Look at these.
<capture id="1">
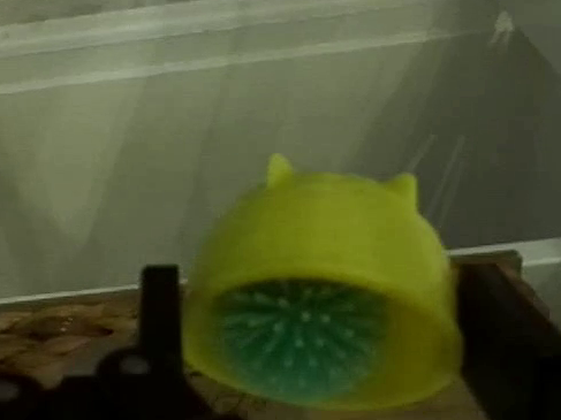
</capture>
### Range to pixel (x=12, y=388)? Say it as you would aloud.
Eleven centimetres.

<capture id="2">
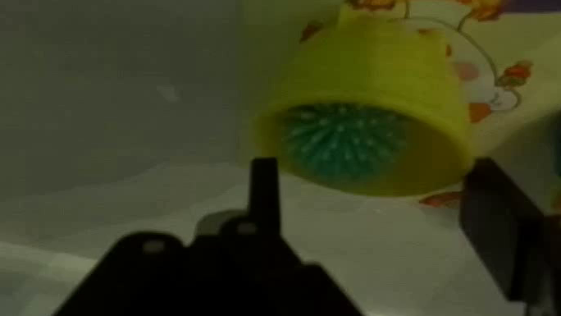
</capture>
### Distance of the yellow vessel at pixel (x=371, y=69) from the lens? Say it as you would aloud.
Fifteen centimetres.

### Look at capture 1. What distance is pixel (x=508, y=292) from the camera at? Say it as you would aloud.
Fifteen centimetres.

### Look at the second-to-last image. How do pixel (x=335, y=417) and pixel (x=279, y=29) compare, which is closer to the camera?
Pixel (x=335, y=417).

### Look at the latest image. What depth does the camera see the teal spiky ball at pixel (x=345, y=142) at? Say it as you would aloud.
Seventeen centimetres.

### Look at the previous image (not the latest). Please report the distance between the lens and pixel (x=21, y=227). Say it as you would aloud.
Seventy-eight centimetres.

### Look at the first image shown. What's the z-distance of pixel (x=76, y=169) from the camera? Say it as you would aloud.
Seventy-five centimetres.

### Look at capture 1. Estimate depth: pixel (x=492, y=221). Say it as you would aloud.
Eighty-three centimetres.

